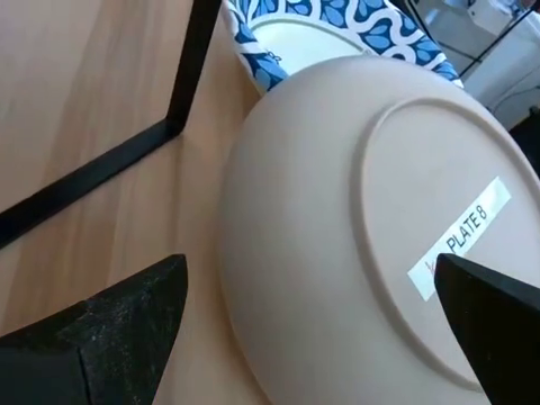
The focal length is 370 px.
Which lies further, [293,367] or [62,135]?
[62,135]

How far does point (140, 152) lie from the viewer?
16.3 cm

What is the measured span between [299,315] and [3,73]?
0.156 metres

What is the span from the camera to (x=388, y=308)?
0.114 m

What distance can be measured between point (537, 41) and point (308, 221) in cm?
266.7

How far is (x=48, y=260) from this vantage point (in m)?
0.125

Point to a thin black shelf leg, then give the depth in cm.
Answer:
(177, 102), 17.2 cm

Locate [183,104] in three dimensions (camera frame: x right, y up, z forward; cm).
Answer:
(-4.0, 4.6, 17.2)

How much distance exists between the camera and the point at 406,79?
16.4cm

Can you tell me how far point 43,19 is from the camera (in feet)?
0.597

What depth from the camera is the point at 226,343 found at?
13.3 cm

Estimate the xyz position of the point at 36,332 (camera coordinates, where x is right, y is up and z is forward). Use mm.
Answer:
(-39, -22, 63)

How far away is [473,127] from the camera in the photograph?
0.170m

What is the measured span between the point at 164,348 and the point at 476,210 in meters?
0.130

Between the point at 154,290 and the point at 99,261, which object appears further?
the point at 99,261

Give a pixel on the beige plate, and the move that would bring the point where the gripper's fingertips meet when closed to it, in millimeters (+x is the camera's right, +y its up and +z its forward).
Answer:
[398,225], offset (30, 11, 17)

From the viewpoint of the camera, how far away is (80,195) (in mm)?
142

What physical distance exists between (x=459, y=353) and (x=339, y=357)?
0.044 metres

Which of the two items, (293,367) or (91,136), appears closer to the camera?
(293,367)
